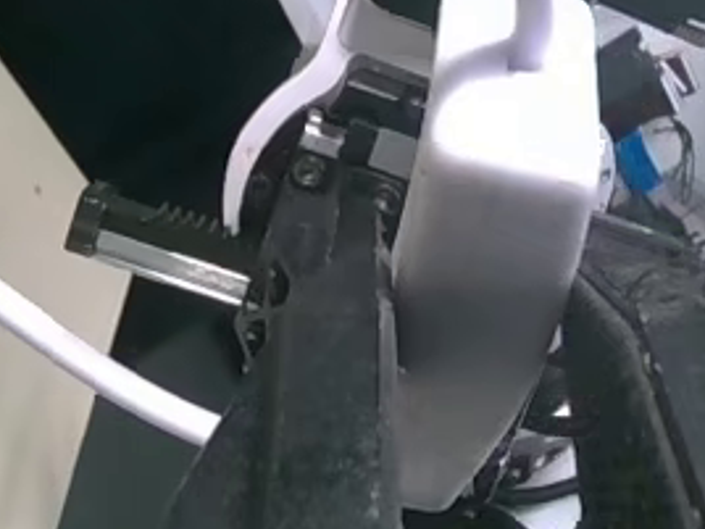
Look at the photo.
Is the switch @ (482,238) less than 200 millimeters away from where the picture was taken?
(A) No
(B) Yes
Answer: (B)
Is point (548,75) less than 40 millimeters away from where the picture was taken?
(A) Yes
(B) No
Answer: (B)
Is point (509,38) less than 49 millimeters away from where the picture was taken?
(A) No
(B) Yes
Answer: (A)
